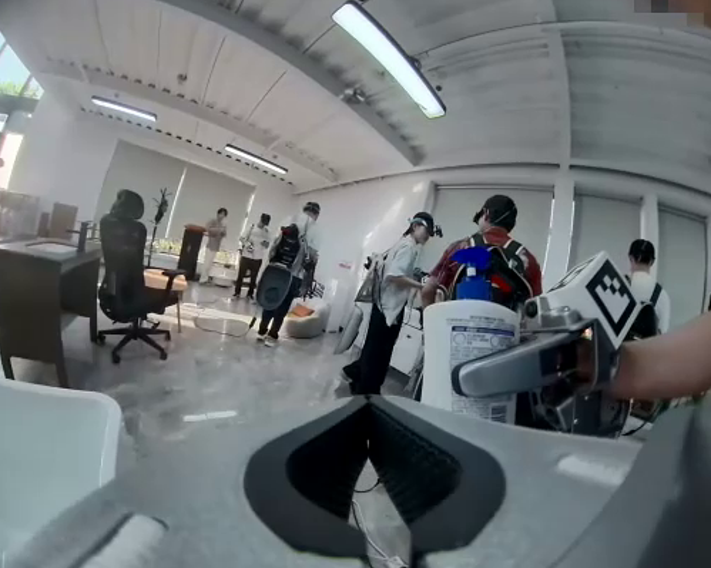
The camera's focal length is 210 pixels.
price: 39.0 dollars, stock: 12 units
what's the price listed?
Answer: the price listed is 39.0 dollars.
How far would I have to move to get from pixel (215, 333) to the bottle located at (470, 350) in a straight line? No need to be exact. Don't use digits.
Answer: Two hundred sixty-six centimetres
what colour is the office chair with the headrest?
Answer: the office chair is black.
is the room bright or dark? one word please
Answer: bright
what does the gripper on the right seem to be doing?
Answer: it seems to be holding or handling a white bottle with a blue top.
